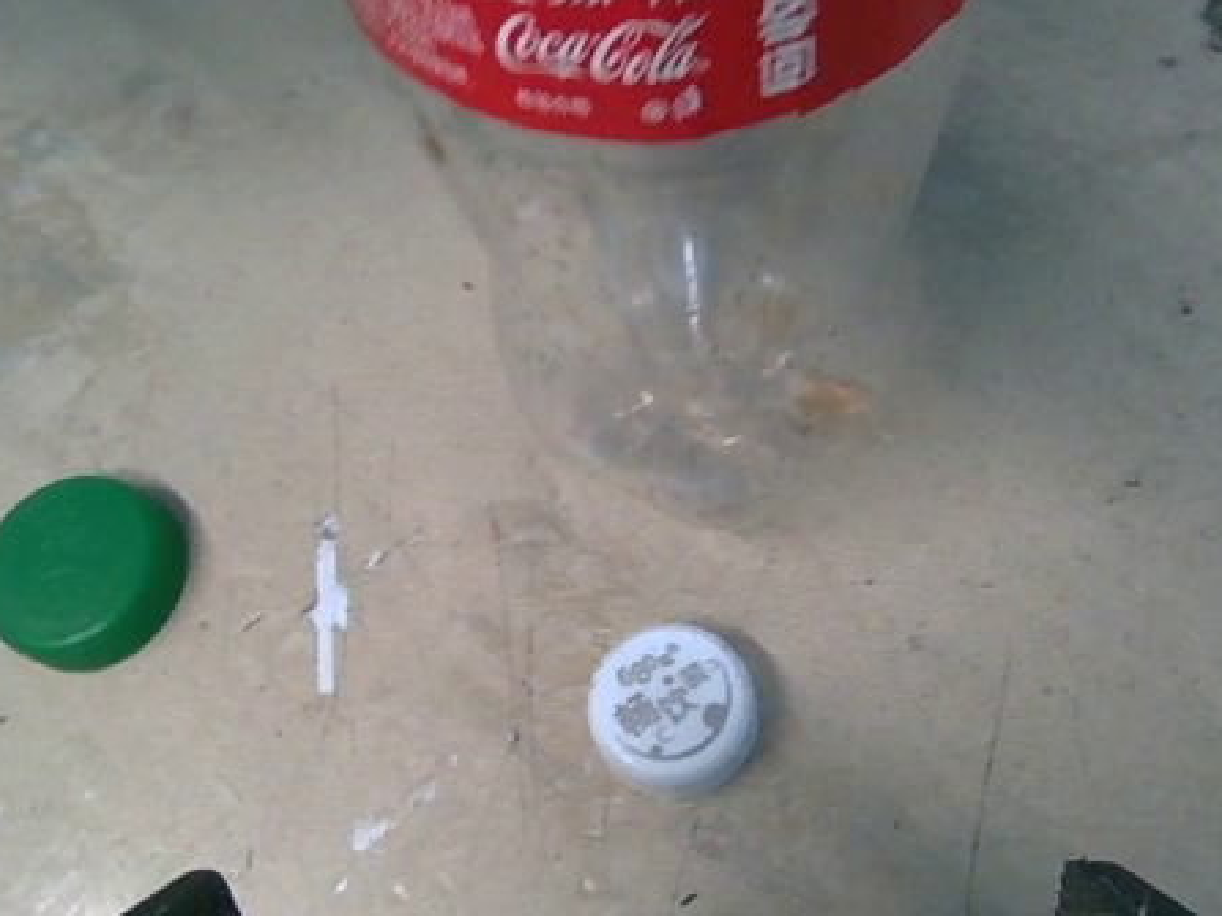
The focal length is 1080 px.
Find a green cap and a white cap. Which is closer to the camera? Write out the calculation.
Green cap: at (86, 567), depth ≈ 21.5 cm
White cap: at (671, 709), depth ≈ 18.6 cm
Comparison: 18.6 < 21.5
Closer: white cap
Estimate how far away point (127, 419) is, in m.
0.238
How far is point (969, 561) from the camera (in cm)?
20.1
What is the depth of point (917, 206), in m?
0.231
